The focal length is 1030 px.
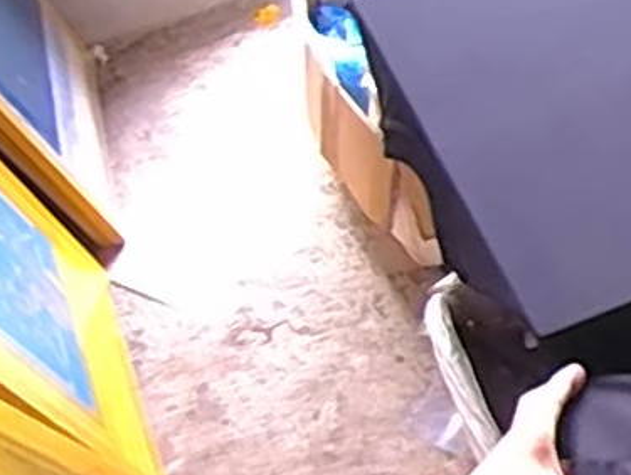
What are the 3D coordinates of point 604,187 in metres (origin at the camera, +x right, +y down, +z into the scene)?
(0.240, -0.041, 0.843)

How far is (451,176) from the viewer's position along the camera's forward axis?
841 mm

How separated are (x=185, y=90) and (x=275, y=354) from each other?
88.7 centimetres

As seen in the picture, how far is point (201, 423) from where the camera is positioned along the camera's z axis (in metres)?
1.942

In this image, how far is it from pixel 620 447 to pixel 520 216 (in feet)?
0.737

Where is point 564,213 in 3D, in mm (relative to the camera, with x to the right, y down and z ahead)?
(204, -20, 836)

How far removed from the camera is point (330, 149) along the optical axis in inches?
77.85

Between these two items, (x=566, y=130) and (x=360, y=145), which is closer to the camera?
(x=566, y=130)

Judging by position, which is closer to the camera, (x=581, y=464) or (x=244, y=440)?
(x=581, y=464)

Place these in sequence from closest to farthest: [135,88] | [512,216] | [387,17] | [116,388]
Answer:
[512,216], [387,17], [116,388], [135,88]

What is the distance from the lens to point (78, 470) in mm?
1397

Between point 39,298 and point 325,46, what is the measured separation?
0.761 meters

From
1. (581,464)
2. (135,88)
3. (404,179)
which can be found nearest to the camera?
(581,464)

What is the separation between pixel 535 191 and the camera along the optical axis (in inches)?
33.32

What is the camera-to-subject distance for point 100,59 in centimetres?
285.5

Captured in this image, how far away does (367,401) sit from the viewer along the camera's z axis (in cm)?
185.5

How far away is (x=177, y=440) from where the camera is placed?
194.0 cm

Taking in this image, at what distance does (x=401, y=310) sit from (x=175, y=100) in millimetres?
963

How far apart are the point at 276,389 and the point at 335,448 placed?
0.548ft

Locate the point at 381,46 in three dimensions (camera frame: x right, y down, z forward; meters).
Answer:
(0.060, -0.174, 0.936)

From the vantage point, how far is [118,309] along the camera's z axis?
216.8 cm

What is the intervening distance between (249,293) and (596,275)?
1361 millimetres
